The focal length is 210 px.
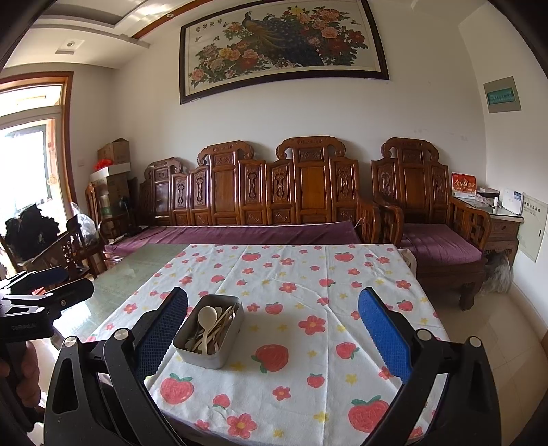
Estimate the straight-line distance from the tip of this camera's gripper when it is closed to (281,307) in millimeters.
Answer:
481

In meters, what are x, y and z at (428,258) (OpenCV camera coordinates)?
(0.799, 0.138, 0.861)

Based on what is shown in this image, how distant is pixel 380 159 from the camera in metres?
1.362

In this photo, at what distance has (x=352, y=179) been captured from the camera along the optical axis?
1435 millimetres

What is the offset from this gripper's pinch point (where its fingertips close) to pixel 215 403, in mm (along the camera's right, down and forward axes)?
(-112, 295, 168)

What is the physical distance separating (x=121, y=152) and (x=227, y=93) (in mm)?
1338

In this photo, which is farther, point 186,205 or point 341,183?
point 186,205

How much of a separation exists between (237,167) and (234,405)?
1.584m

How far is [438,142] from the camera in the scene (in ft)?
3.967

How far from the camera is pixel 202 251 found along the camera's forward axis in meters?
0.983

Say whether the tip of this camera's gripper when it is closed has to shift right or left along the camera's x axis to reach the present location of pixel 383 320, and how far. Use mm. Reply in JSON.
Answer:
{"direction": "right", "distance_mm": 52}

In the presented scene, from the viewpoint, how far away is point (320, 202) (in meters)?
1.514

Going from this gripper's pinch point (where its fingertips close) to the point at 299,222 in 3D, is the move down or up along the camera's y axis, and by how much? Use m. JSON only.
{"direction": "up", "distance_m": 0.102}

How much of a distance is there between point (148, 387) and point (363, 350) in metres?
0.491

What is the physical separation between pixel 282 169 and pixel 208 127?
0.775 meters

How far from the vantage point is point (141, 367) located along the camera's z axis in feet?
0.199

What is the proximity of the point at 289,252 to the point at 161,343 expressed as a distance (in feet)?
2.699

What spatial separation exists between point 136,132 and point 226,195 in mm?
1376

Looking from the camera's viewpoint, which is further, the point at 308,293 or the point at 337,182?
the point at 337,182

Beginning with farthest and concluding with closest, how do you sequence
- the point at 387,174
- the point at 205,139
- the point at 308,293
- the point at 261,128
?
1. the point at 205,139
2. the point at 261,128
3. the point at 387,174
4. the point at 308,293

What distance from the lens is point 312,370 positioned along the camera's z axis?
36.5cm

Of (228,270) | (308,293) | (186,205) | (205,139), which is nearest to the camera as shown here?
(308,293)

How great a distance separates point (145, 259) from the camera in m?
0.937

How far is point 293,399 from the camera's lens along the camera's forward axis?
0.303 m

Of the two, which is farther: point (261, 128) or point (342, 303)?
point (261, 128)

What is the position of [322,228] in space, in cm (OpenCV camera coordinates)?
(33.7, -2.2, 140.7)

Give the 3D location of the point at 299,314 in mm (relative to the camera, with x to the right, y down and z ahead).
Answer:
(71, 223, 538)
